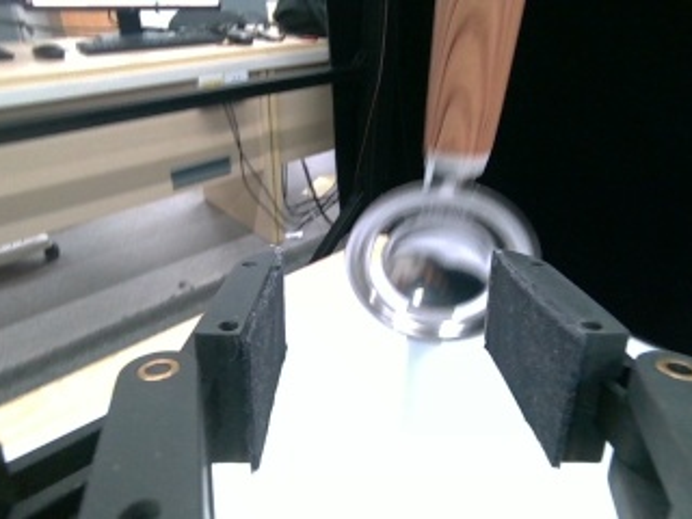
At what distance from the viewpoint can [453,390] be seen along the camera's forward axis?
17.41 inches

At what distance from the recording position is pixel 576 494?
1.197ft

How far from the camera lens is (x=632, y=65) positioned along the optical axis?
3.338ft

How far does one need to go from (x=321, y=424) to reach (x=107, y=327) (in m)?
1.273

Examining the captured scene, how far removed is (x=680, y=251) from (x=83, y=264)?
1859 mm

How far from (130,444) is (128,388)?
11 millimetres

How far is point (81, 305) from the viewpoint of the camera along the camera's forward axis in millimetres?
1527

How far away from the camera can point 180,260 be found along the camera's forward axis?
1769 millimetres

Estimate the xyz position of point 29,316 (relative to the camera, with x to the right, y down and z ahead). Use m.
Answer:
(-1.019, 0.184, 1.479)

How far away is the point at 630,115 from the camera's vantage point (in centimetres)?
105.0

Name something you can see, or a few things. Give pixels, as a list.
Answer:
- ladle [440, 254]

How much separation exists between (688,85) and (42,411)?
121.7 cm

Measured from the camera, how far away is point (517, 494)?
0.358m

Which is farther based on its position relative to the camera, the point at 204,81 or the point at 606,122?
the point at 204,81

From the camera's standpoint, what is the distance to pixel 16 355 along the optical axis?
133.6 centimetres

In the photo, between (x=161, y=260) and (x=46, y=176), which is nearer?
(x=46, y=176)

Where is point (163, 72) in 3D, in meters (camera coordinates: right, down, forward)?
(-0.514, -0.525, 1.303)

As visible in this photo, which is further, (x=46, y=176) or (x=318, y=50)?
(x=318, y=50)
